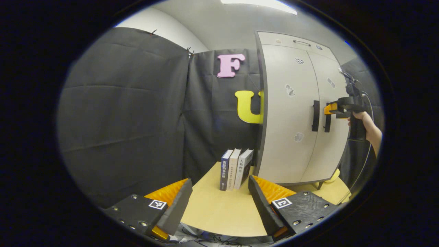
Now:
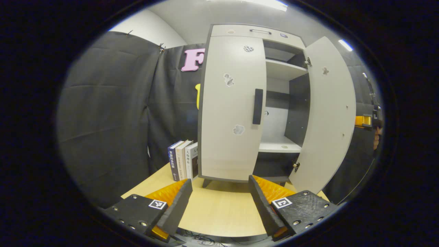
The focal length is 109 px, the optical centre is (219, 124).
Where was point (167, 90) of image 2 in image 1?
[204, 96]
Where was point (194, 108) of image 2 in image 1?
[235, 116]
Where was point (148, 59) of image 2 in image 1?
[179, 62]
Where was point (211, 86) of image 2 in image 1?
[274, 96]
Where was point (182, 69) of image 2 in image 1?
[218, 75]
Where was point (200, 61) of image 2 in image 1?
[236, 67]
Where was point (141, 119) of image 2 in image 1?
[177, 127]
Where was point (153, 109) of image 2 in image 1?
[189, 116]
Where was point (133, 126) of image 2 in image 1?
[169, 134]
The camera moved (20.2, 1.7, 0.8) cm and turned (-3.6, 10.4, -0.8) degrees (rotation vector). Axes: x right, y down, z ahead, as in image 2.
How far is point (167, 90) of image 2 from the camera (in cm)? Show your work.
Match in image 1: (204, 96)
Lens distortion: too large to triangulate
Depth ≈ 99.0 cm
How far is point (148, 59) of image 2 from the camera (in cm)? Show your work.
Match in image 1: (179, 62)
Lens distortion: too large to triangulate
Depth ≈ 80.0 cm
